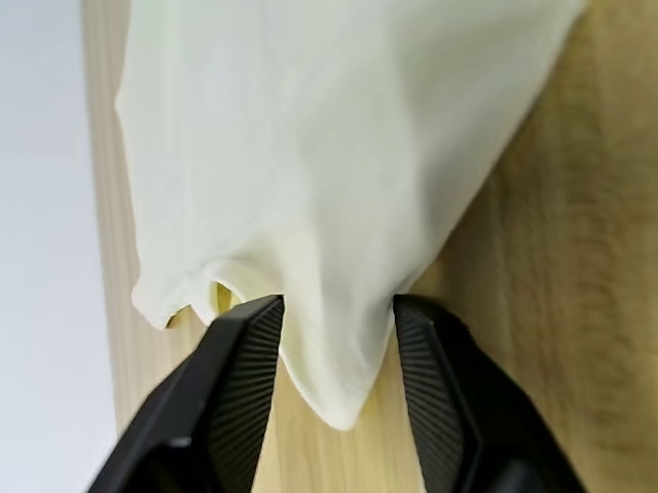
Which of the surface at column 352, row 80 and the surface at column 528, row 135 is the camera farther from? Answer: surface at column 352, row 80
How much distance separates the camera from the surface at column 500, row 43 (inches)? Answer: 3.0
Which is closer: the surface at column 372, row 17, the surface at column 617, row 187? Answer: surface at column 617, row 187
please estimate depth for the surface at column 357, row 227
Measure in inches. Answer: 4.4
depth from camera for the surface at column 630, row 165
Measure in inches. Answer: 2.7
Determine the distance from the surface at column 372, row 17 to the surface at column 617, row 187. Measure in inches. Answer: 3.3
